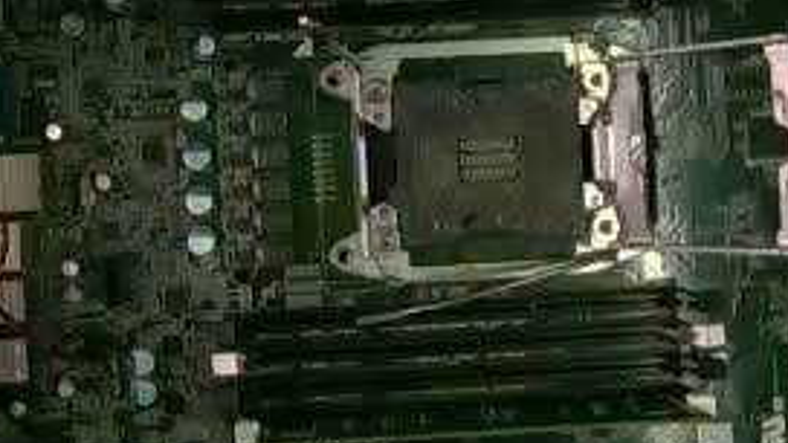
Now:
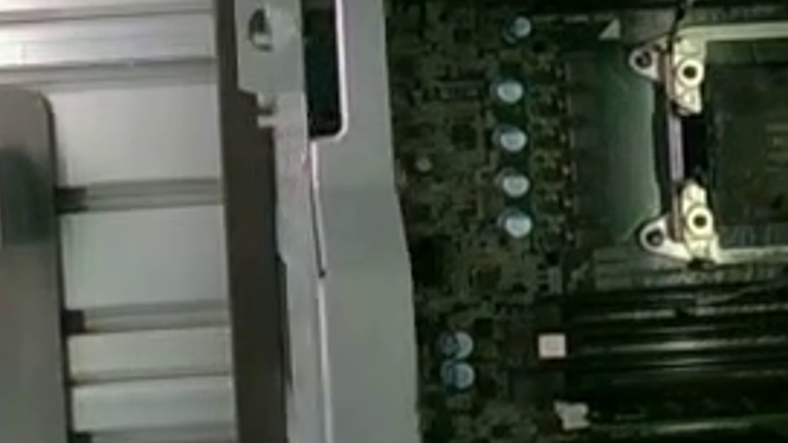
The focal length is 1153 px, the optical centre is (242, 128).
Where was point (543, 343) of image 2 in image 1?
[216, 361]
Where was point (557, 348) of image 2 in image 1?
[230, 367]
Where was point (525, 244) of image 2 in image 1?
[214, 262]
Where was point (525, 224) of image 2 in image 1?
[208, 242]
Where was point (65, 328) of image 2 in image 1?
out of view
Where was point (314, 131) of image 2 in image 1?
out of view
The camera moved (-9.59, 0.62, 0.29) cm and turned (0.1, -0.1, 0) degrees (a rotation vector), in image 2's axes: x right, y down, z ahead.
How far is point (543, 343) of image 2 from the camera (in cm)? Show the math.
In image 1: (216, 361)
Lens distortion: small
Without the rotation = (216, 361) rotated by (-0.1, 0.1, 0) degrees = (218, 363)
Disparity in x = 218 - 543 = -325 px
Pixels from centre = 218 - 242 = -24 px
Depth = (focal length * move right - pixels from centre * move ahead) / disparity = (1153 * (-9.59) - (-24) * 0.29) / (-325) = (-11057.27 - (-6.96)) / (-325) = -11050.31 / (-325) = 34.0 cm
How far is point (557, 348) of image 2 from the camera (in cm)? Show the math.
In image 1: (230, 367)
Lens distortion: small
Without the rotation = (230, 367) rotated by (-0.1, 0.1, 0) degrees = (232, 369)
Disparity in x = 232 - 557 = -325 px
Pixels from centre = 232 - 242 = -10 px
Depth = (focal length * move right - pixels from centre * move ahead) / disparity = (1153 * (-9.59) - (-10) * 0.29) / (-325) = (-11057.27 - (-2.9)) / (-325) = -11054.37 / (-325) = 34.0 cm
